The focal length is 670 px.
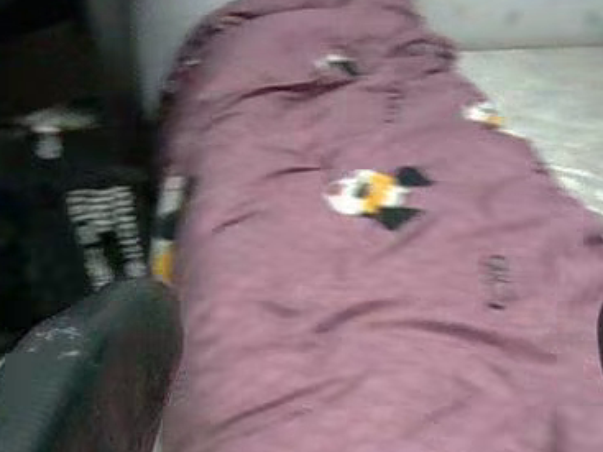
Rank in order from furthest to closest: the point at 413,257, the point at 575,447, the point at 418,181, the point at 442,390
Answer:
1. the point at 418,181
2. the point at 413,257
3. the point at 442,390
4. the point at 575,447

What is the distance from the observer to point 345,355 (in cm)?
55.1

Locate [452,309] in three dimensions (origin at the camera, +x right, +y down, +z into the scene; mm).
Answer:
(137, 76, 593)

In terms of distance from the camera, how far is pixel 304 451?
1.523 feet

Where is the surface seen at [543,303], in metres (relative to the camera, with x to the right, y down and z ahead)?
(0.221, 0.071, 0.593)

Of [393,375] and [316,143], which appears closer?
[393,375]

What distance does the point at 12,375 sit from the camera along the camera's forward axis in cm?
7.0

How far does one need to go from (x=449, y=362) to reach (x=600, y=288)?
0.602 ft

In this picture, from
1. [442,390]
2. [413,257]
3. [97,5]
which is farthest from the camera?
[97,5]

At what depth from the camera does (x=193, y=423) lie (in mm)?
544

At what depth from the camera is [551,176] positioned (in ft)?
2.785

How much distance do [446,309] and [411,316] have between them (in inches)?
1.38

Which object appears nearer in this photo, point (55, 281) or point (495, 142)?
point (495, 142)

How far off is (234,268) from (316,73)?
535 mm

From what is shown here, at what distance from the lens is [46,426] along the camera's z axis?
62 millimetres

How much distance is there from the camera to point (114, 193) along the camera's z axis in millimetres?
1124

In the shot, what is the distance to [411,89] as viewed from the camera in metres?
1.116

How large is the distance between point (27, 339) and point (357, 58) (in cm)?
117.0

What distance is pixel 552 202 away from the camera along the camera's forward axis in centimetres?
76.5

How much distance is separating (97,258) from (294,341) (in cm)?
63.9

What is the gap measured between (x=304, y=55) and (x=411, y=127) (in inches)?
11.54

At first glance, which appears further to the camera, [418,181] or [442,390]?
[418,181]

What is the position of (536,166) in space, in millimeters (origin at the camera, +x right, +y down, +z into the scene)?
(310, -78, 867)
